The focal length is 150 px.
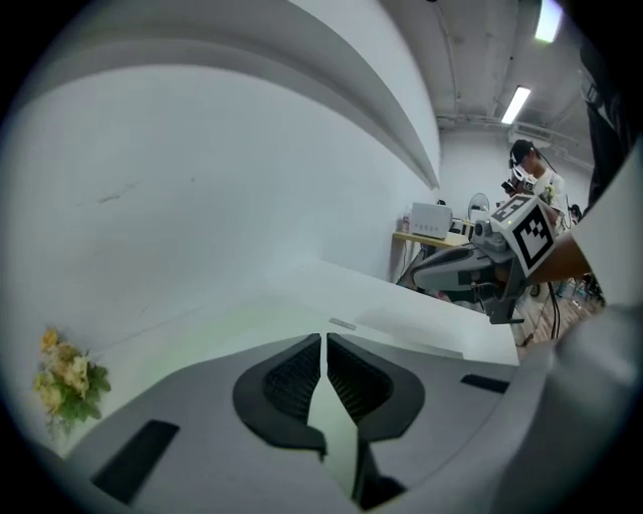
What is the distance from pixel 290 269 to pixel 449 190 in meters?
4.94

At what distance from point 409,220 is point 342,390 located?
1374 millimetres

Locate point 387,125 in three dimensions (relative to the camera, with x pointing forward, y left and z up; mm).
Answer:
(762, -425, 860)

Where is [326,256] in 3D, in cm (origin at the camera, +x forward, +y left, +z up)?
(61.8, -1.6, 0.3)

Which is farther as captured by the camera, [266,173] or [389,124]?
[389,124]

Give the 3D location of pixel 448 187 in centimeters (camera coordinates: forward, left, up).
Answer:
(326.5, -350.0, 194.7)

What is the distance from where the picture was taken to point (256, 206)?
362 millimetres

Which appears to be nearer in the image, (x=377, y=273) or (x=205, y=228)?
(x=205, y=228)

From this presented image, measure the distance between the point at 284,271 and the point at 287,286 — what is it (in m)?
0.09

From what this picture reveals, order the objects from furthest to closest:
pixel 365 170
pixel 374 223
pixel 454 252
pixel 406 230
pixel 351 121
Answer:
pixel 406 230 → pixel 374 223 → pixel 365 170 → pixel 351 121 → pixel 454 252

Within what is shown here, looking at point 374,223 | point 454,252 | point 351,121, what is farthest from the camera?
point 374,223

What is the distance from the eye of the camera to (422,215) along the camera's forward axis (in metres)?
1.04

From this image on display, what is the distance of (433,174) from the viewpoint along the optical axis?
198.0cm

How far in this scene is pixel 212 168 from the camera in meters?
0.26

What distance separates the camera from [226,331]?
250 mm

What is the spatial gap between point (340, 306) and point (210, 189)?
38.9cm

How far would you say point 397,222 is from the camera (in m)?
1.24

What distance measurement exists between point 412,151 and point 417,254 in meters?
1.94

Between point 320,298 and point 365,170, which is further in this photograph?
point 365,170

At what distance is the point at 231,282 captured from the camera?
35.9cm

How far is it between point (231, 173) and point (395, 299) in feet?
1.62

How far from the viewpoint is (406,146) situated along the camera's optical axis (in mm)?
1062

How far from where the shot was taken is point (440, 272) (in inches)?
5.79
